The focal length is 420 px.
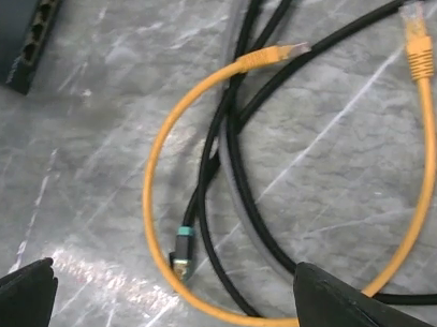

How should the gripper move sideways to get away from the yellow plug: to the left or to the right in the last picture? Left.
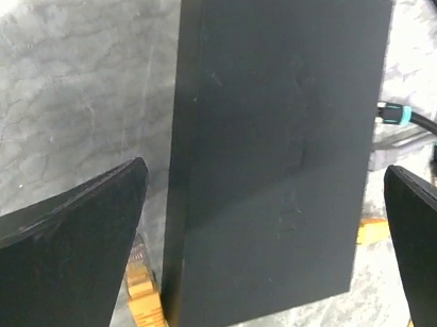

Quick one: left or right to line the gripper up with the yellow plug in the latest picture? Left.
